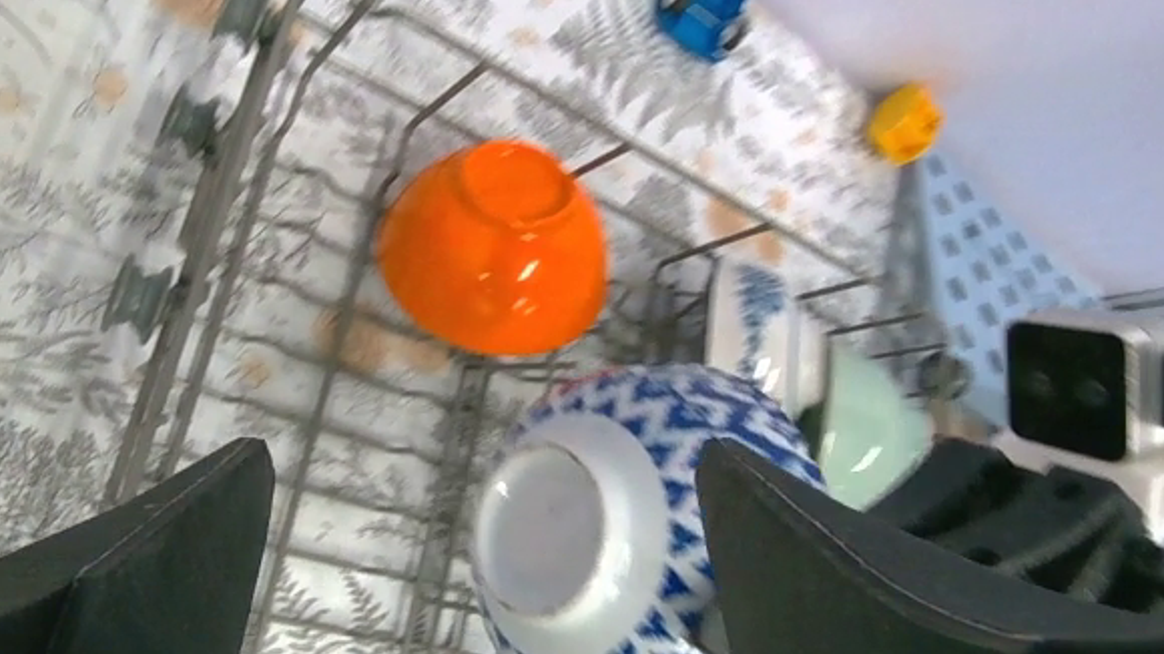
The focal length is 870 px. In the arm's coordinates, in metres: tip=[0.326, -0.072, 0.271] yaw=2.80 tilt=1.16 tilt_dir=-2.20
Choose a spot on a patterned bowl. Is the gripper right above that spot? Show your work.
Patterned bowl: pixel (595, 588)
Where the gripper would land: (162, 486)
Offset right in the picture: about 0.063 m
Offset up in the picture: about -0.030 m
Picture right, in the arm's axes = (cos(yaw), sin(yaw)) = (cos(2.80), sin(2.80)) = (-0.942, 0.335)
Picture up, in the arm's axes = (-sin(yaw), cos(yaw)) = (-0.335, -0.942)
Move = offset right * picture right + offset up * picture up = 0.063 * (-0.942, 0.335) + (-0.030) * (-0.335, -0.942) = (-0.049, 0.049) m
New position = tip + move = (0.326, -0.072) + (-0.049, 0.049) = (0.277, -0.023) m
Distance to move = sqrt((-0.049)^2 + 0.049^2) = 0.069 m
Lined up (within 0.02 m)? 0.069 >= 0.02, so no
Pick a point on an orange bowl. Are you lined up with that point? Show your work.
Orange bowl: pixel (488, 229)
Where the gripper would land: (162, 486)
Offset right in the picture: about 0.113 m
Offset up in the picture: about 0.113 m
Picture right, in the arm's axes = (cos(yaw), sin(yaw)) = (cos(2.80), sin(2.80)) = (-0.942, 0.335)
Picture up, in the arm's axes = (-sin(yaw), cos(yaw)) = (-0.335, -0.942)
Move = offset right * picture right + offset up * picture up = 0.113 * (-0.942, 0.335) + 0.113 * (-0.335, -0.942) = (-0.144, -0.069) m
New position = tip + move = (0.326, -0.072) + (-0.144, -0.069) = (0.182, -0.141) m
Distance to move = sqrt((-0.144)^2 + (-0.069)^2) = 0.160 m
Lined up (within 0.02 m)? 0.160 >= 0.02, so no
